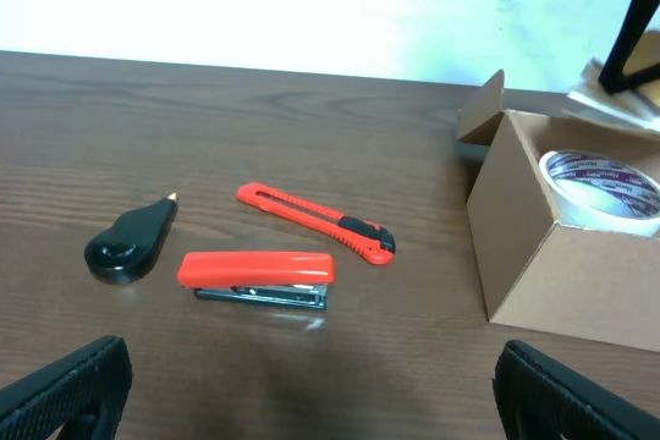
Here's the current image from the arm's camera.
### Going to the red box cutter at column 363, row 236 after the roll, would the gripper head right or left?
a: right
b: left
b

### If this photo were flipped horizontally, which side would the roll be on, left or right?
a: right
b: left
b

### If you read the image row by row starting at the bottom edge, which of the roll or the red stapler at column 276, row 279 comes up first?
a: the red stapler
b: the roll
a

### Suppose the red box cutter is slid to the left in the camera's view while the gripper stays still. Relative to the gripper, is the red box cutter moving toward it or away from it?
a: toward it
b: away from it
a

